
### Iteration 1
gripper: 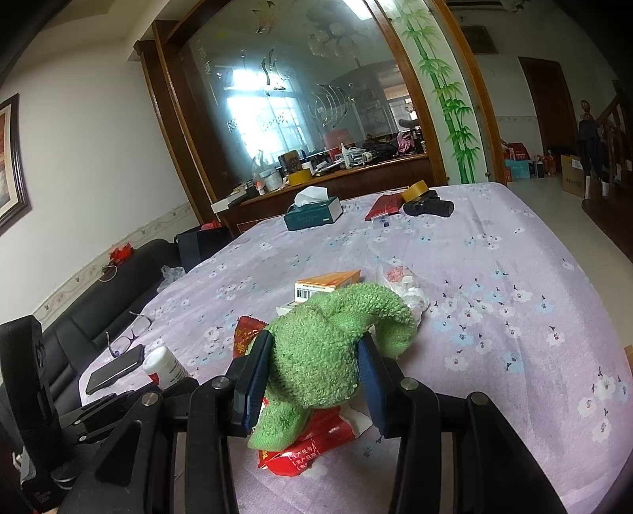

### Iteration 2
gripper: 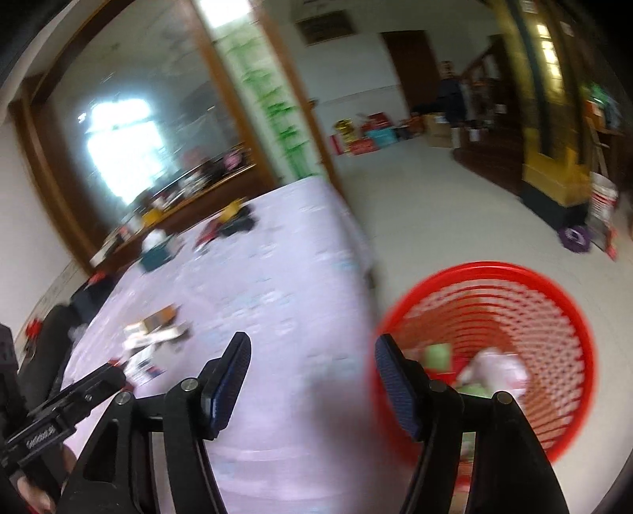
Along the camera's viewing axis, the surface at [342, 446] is 0.158 m out.
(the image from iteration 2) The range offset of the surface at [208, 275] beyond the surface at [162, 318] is 0.126 m.
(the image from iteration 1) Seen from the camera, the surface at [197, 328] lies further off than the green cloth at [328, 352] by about 0.282 m.
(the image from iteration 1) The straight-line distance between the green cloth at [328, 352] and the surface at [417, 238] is 0.355 m.
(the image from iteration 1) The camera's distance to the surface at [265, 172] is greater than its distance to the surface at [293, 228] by 0.445 m.
